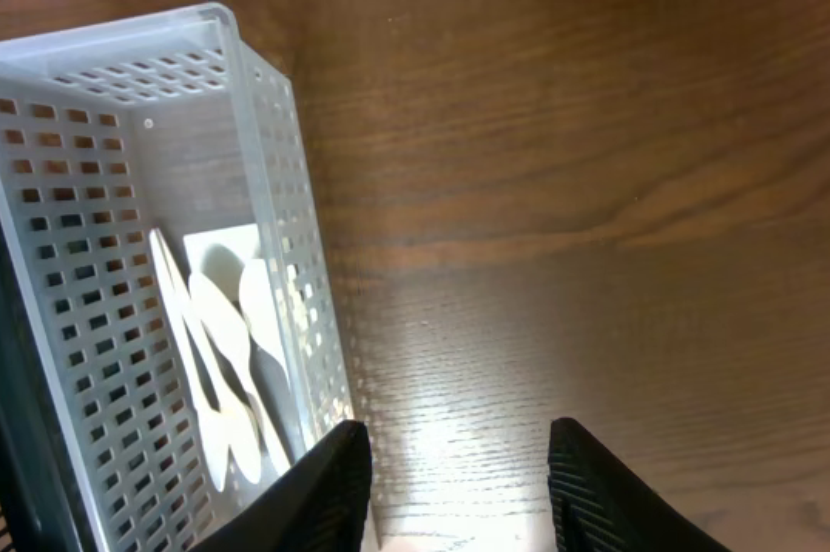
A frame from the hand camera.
gripper has to go right for the white container at (131, 110)? -> Nope
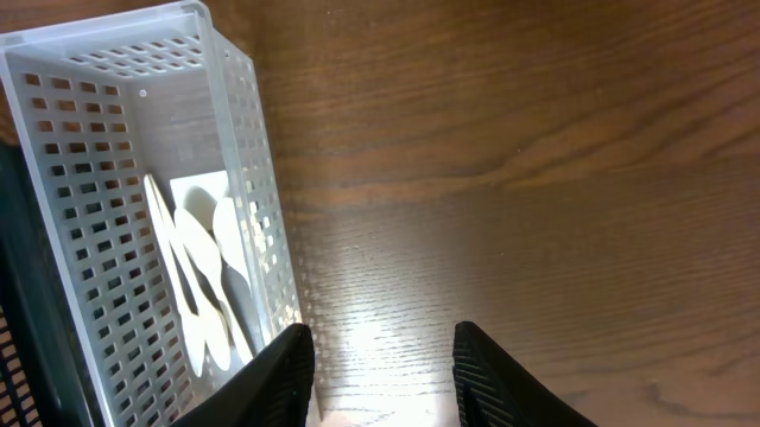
gripper has to go right for the spoon at (198, 242)? -> Nope
